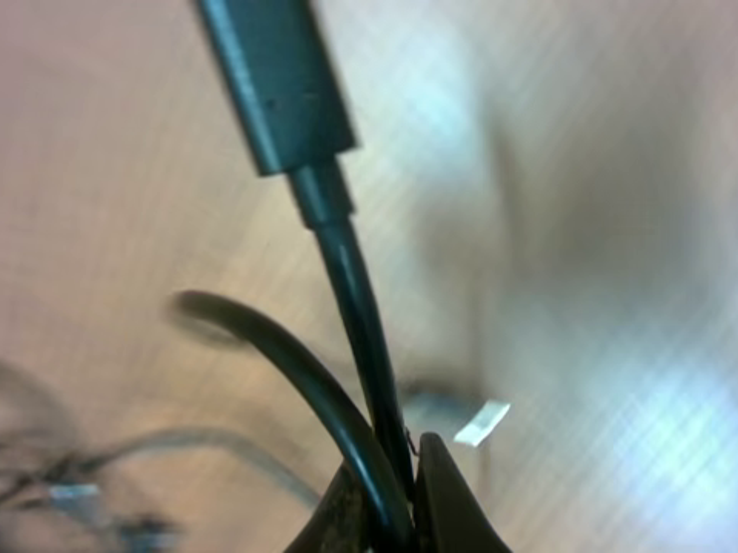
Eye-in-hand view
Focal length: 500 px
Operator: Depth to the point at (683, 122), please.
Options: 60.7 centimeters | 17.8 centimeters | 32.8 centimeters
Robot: 17.8 centimeters
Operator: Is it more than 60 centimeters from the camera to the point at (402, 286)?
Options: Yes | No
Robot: No
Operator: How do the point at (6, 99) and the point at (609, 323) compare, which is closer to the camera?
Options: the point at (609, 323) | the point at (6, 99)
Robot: the point at (609, 323)
